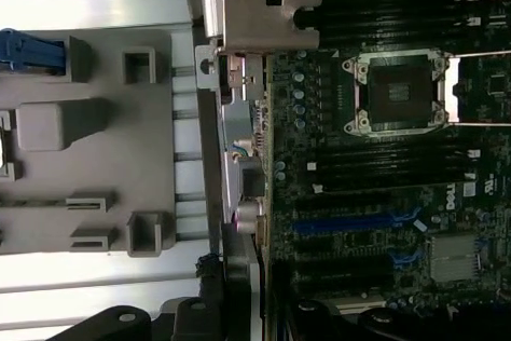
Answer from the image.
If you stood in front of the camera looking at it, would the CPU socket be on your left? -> yes
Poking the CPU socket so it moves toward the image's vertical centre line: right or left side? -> right
